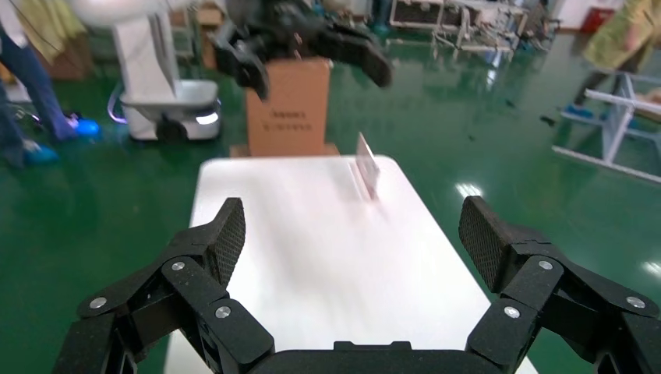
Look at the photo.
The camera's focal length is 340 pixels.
[INFO] d(the thin upright card at pixel 366,174, point 457,64): 4.03 metres
[INFO] deeper of point 638,263 and the thin upright card at pixel 366,174: Point 638,263
[INFO] line length point 547,82 to point 161,88: 3.90 metres
[INFO] nearer to lens (point 161,88 / point 457,64): Point 161,88
[INFO] sensor-to-point 440,86 distance: 3.73 metres
[INFO] nearer item, point 426,134 vs point 323,195: Point 323,195
[INFO] point 547,82 camera range: 3.77 metres
